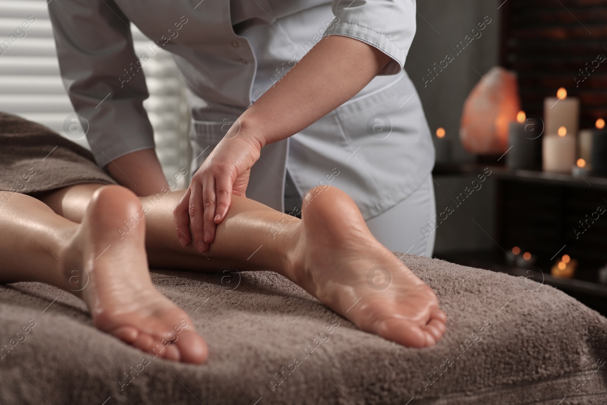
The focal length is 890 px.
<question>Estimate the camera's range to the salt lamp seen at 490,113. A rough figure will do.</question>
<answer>195 cm</answer>
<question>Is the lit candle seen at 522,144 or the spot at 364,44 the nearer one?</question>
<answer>The spot at 364,44</answer>
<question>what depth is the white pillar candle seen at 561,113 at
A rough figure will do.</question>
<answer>185 cm</answer>
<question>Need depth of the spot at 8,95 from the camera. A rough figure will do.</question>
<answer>173 cm</answer>
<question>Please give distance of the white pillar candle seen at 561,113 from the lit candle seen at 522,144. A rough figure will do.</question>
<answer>10 cm</answer>
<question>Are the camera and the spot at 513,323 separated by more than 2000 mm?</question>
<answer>No</answer>
